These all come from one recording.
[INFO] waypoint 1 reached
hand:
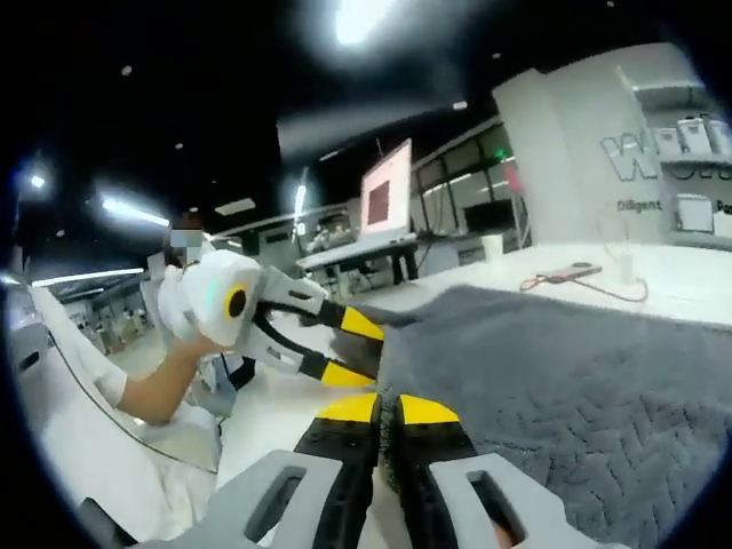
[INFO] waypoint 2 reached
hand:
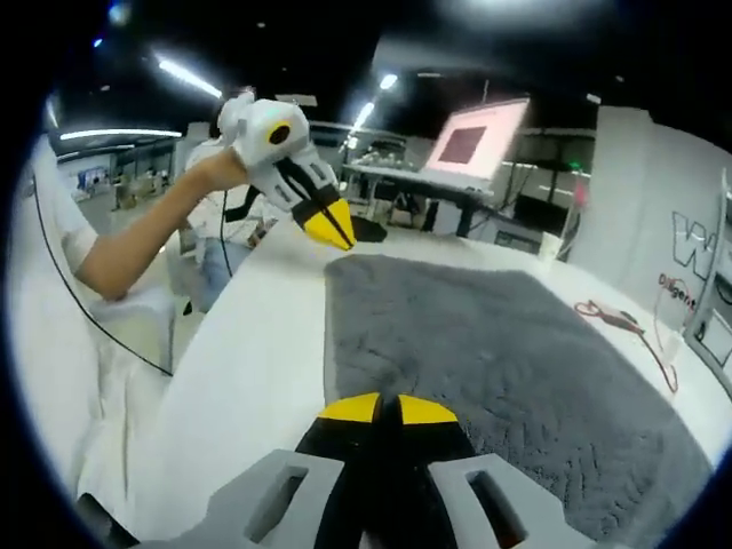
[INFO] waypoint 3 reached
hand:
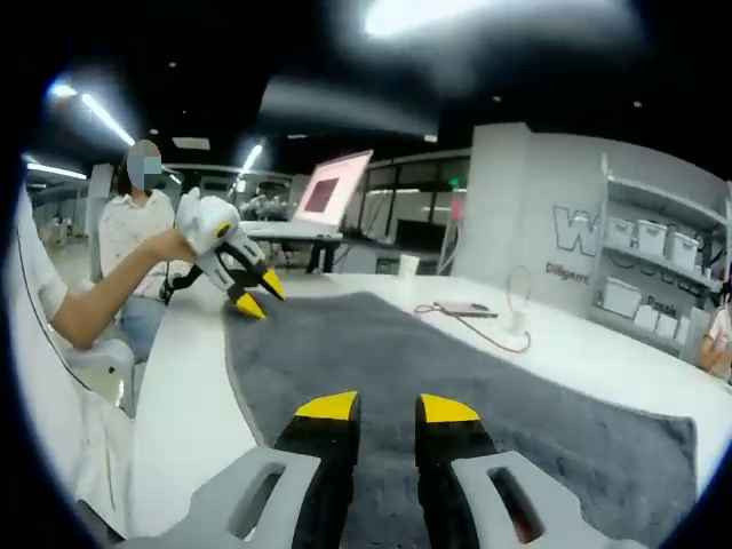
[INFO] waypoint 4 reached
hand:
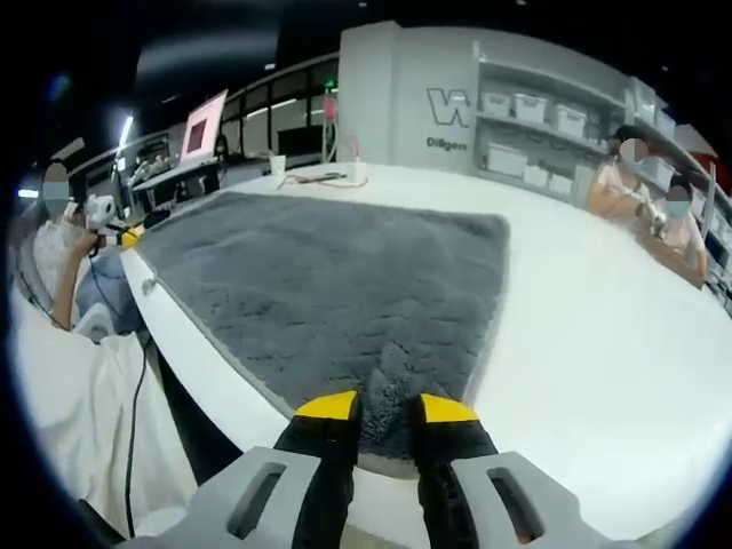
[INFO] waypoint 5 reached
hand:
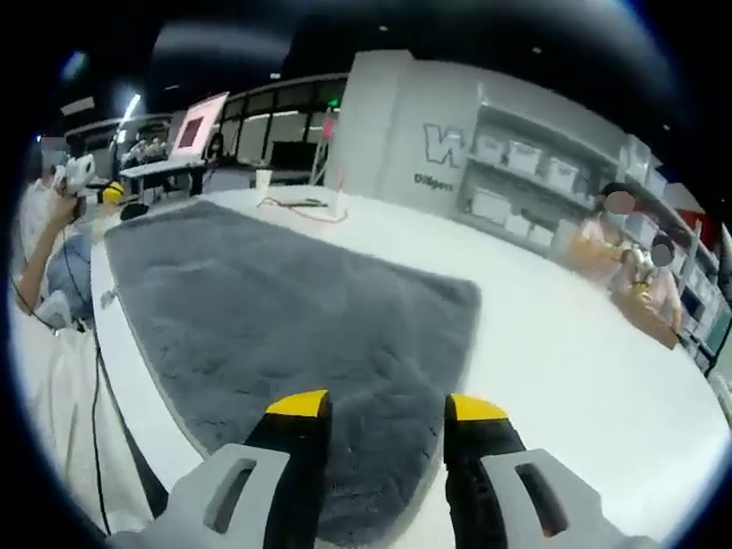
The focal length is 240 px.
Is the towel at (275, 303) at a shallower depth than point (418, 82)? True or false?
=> True.
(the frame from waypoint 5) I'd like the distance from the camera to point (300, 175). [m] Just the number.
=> 2.7
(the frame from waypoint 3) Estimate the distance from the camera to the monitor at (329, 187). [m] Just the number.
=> 0.7
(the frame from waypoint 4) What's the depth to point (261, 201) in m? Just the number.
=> 0.5
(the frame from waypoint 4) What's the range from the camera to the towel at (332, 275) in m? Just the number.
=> 0.2
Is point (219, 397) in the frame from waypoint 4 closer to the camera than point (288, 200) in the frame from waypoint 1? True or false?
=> True.
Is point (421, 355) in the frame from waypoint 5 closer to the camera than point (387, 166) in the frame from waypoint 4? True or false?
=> True.
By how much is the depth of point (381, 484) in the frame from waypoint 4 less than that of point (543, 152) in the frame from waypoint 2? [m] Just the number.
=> 2.8
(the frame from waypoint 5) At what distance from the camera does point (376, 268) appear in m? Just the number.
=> 0.4
